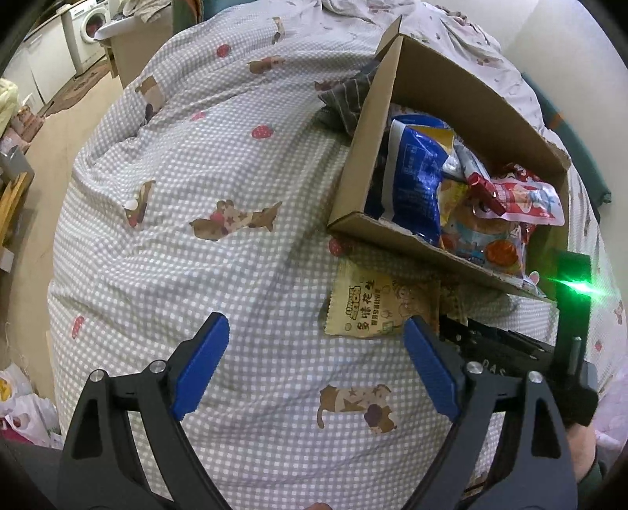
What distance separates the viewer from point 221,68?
0.244 metres

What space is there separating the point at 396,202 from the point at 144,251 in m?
0.206

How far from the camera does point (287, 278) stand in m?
0.185

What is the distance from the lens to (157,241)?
175mm

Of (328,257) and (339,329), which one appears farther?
(328,257)

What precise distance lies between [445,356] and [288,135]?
0.251 meters

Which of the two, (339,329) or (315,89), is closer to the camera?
(339,329)

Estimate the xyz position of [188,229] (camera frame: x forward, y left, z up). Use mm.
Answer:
(184, 107, 19)

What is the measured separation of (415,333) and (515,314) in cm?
25.9

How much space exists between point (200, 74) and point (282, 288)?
1.001 feet

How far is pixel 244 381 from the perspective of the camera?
151 mm

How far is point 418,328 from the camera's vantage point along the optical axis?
0.322 ft

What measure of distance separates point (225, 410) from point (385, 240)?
0.575 feet

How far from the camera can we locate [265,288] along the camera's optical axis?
174 millimetres

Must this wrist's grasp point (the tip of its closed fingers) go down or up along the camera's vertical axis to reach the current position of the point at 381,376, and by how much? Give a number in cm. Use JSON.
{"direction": "down", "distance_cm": 6.9}

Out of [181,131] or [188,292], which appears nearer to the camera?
[188,292]

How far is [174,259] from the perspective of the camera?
170mm

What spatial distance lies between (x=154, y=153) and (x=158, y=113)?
7.9 centimetres

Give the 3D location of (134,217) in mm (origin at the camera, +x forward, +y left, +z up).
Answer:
(179, 169, 32)

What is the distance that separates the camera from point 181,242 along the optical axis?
0.177m

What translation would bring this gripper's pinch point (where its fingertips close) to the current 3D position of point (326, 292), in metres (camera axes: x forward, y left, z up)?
(0.059, -0.009, 0.003)

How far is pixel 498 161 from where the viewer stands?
0.815 feet

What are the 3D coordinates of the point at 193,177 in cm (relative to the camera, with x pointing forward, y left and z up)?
(20.1, 11.5, 7.0)

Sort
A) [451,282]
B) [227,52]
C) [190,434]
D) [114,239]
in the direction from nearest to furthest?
[190,434]
[114,239]
[451,282]
[227,52]

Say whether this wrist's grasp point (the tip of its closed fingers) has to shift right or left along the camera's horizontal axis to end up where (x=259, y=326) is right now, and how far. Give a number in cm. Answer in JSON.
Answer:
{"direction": "left", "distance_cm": 4.0}

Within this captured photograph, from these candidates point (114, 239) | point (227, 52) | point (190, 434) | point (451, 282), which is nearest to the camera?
point (190, 434)

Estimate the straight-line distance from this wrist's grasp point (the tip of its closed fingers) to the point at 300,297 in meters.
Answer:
0.053
